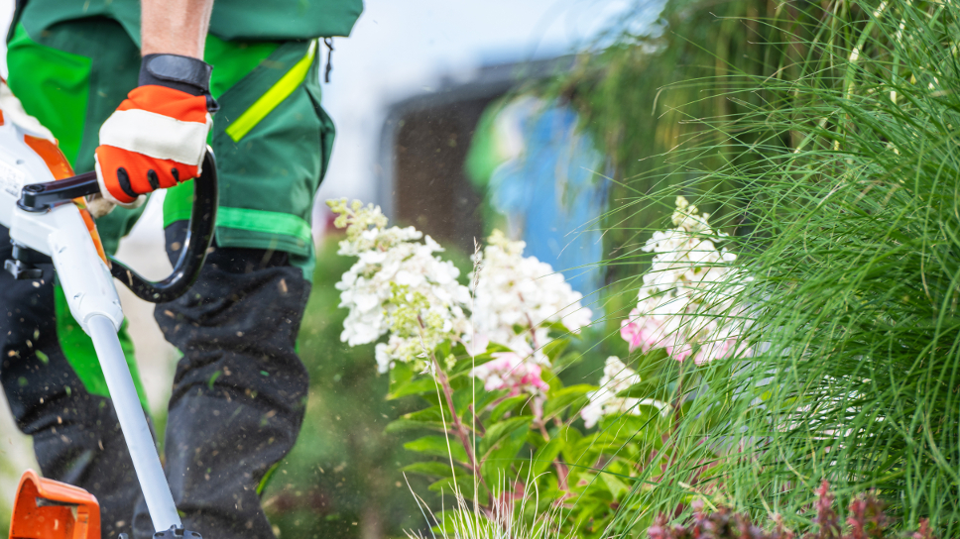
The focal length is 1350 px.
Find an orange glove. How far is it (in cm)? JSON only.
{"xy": [156, 130], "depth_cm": 145.8}
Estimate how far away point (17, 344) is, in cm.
170.2
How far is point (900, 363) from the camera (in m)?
1.237
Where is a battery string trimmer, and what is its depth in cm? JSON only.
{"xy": [54, 512], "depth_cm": 132.9}
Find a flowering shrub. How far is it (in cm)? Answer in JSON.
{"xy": [486, 375], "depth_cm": 177.6}
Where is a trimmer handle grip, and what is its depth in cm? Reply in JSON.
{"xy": [120, 269], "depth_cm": 158.3}
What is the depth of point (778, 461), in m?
1.250
